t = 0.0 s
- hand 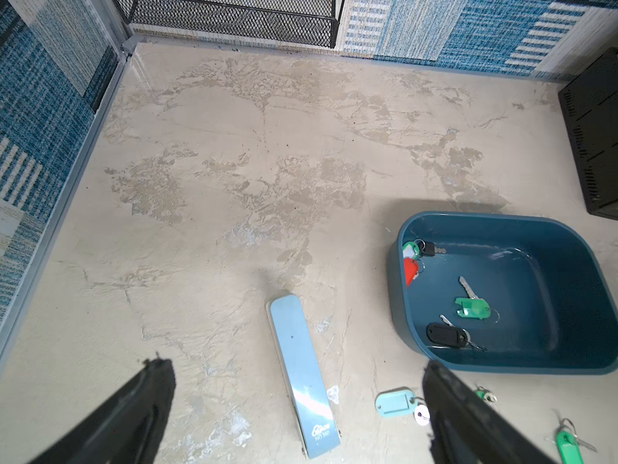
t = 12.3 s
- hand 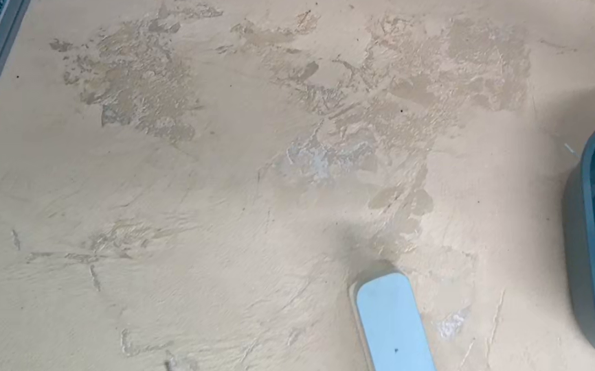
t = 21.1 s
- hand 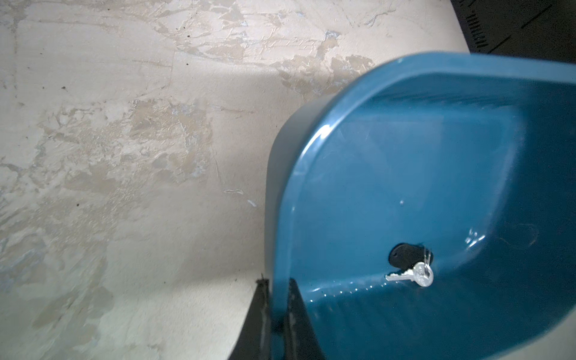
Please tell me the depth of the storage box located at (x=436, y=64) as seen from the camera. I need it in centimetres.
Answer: 6.0 cm
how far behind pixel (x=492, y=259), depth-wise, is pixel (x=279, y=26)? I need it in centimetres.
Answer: 7.2 cm
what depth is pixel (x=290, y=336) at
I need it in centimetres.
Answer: 6.3 cm
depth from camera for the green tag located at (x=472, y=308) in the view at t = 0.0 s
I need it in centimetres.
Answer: 34.9 cm
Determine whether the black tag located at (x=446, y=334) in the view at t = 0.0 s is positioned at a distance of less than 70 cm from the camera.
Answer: yes
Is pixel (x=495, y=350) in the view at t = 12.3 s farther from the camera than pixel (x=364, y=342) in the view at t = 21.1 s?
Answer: yes
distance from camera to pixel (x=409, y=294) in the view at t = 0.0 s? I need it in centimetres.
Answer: 35.1 cm
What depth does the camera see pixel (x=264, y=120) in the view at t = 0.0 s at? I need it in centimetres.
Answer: 43.3 cm
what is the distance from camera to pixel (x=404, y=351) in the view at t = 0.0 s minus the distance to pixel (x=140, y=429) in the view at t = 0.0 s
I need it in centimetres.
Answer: 25.3 cm
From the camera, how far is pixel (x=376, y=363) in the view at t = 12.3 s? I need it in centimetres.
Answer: 25.9 cm
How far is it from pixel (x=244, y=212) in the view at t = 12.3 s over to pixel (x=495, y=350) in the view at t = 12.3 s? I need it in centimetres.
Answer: 20.0 cm
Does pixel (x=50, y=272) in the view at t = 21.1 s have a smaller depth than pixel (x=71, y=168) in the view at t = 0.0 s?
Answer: yes
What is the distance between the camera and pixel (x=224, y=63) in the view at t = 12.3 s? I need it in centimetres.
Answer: 40.0 cm
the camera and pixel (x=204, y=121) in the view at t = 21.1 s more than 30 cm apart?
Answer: no
